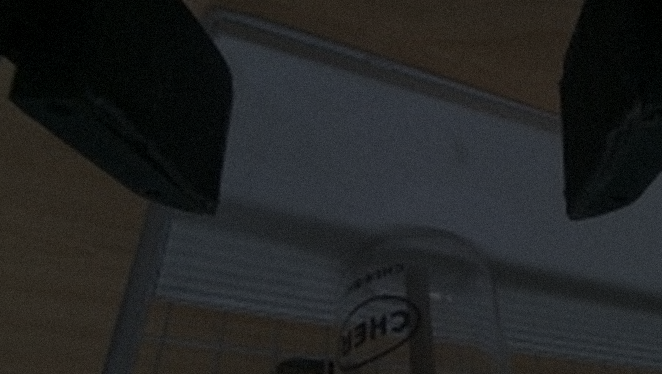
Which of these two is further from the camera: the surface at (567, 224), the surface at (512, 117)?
Farther: the surface at (567, 224)

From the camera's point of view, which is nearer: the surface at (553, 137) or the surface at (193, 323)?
Going with the surface at (553, 137).

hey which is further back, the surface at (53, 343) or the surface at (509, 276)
The surface at (53, 343), I'd say.

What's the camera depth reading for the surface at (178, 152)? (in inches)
About 3.7 inches from the camera.

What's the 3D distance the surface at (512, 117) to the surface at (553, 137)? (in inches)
Approximately 0.7 inches.

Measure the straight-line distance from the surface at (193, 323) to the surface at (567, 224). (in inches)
About 8.0 inches apart.

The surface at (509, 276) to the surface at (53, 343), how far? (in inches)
About 9.7 inches, straight-line.

